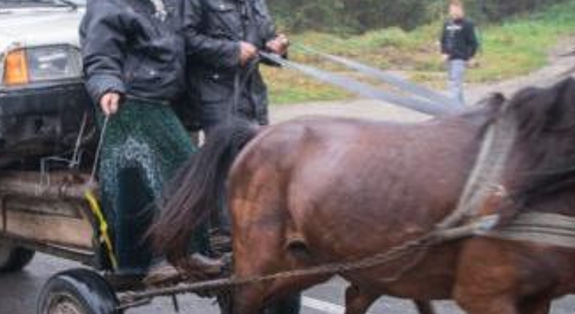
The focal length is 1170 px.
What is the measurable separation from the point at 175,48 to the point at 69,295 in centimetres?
142

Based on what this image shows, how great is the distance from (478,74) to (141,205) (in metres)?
19.1

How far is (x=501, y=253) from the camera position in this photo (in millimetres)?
4493

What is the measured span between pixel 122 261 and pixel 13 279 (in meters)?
2.82

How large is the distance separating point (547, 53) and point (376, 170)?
74.1 feet

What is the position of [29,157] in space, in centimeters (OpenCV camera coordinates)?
(-151, 0, 674)

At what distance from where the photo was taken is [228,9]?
6.27 m

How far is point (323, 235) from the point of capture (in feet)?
16.8

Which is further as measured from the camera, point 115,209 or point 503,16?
point 503,16

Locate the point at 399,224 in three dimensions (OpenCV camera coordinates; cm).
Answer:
(45, 28, 482)

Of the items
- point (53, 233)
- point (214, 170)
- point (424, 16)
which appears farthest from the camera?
point (424, 16)

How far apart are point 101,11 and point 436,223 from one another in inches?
86.2

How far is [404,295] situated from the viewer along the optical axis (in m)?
5.00

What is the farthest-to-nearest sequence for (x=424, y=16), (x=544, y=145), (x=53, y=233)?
(x=424, y=16) → (x=53, y=233) → (x=544, y=145)

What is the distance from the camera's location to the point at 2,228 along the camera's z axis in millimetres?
6981

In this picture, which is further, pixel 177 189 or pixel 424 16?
pixel 424 16

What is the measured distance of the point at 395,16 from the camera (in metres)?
36.2

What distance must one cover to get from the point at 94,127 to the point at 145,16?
85 cm

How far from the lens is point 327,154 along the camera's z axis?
515 cm

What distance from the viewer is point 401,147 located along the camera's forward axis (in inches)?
194

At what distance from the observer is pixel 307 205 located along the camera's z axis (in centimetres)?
512

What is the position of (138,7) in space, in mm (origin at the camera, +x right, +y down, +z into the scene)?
(-772, -772, 6002)
